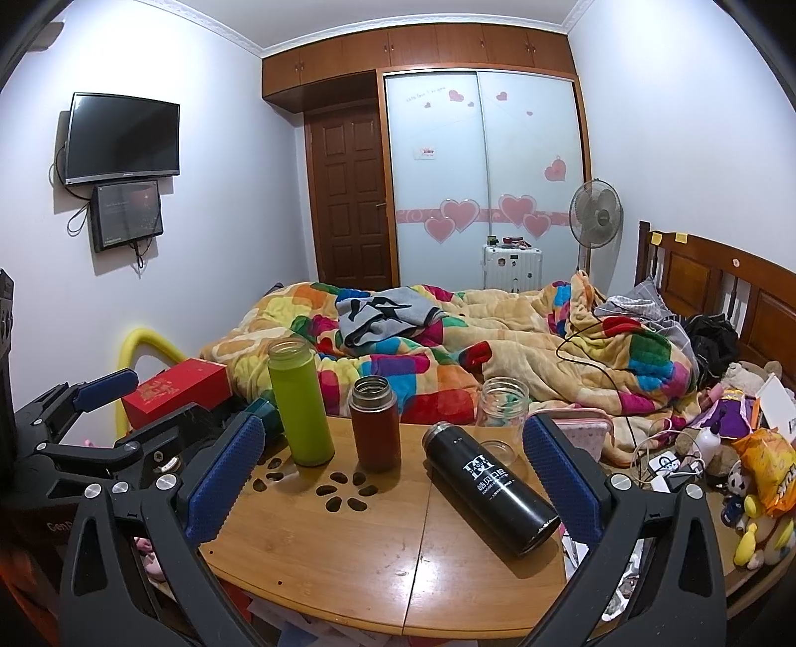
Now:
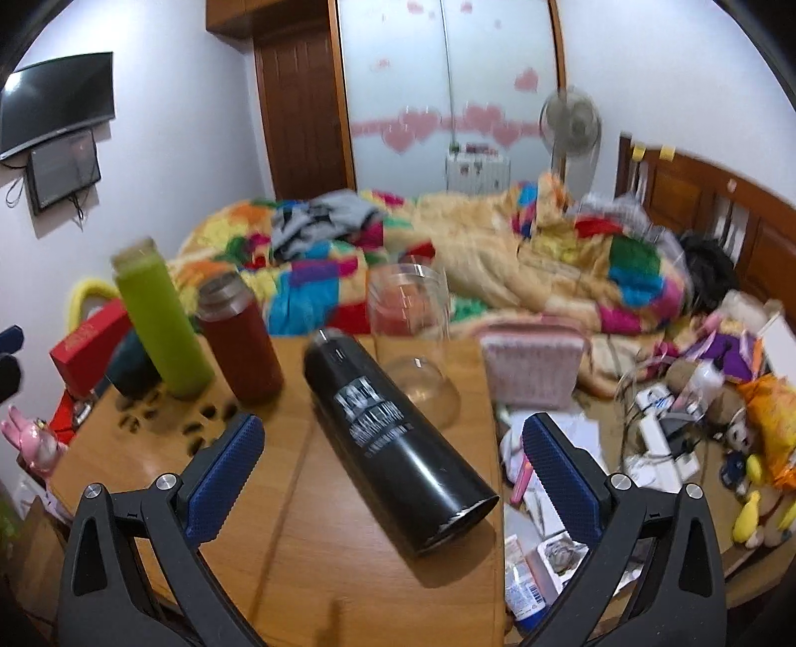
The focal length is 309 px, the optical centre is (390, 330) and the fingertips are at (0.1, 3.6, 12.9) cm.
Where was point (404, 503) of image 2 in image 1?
[511, 525]
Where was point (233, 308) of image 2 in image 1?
[384, 406]
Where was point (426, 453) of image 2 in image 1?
[523, 495]
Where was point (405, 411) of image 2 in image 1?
[507, 472]
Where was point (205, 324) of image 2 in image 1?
[356, 414]
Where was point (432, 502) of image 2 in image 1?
[528, 523]
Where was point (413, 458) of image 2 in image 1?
[514, 499]
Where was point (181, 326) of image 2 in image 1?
[321, 412]
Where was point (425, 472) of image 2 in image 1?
[523, 506]
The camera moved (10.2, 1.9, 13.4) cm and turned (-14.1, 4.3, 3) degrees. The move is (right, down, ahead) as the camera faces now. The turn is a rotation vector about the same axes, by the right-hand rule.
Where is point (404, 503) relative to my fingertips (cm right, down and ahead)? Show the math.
In image 1: (511, 525)
Lens distortion: too large to triangulate
Depth ~ 15.5 cm
Right of the camera ~ 0.8 cm
Down from the camera ~ 9.8 cm
From the fingertips = (right, down, depth) - fingertips = (0.8, 9.8, 15.5) - (0.1, 3.6, 12.9) = (0.7, 6.2, 2.6) cm
Would the fingertips close on that exact spot? no
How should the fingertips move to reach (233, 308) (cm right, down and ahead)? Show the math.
In image 1: (384, 406)
Lens distortion: too large to triangulate
Depth ~ 23.4 cm
Right of the camera ~ -13.2 cm
Down from the camera ~ -1.8 cm
From the fingertips = (right, down, depth) - fingertips = (-13.2, -1.8, 23.4) - (0.1, 3.6, 12.9) = (-13.3, -5.4, 10.5) cm
Would the fingertips close on that exact spot? no
